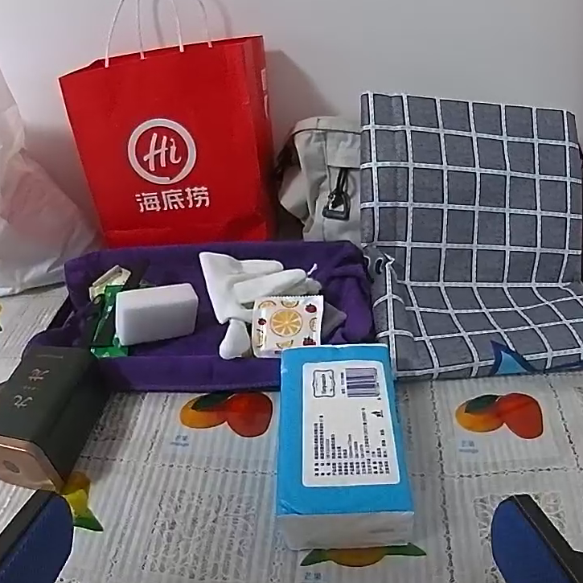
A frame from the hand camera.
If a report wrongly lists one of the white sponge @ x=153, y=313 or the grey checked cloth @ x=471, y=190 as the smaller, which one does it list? the grey checked cloth
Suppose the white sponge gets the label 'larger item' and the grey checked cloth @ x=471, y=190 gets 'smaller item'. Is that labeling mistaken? yes
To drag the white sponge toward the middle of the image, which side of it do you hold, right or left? right
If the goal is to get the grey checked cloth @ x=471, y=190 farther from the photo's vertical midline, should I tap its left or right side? left
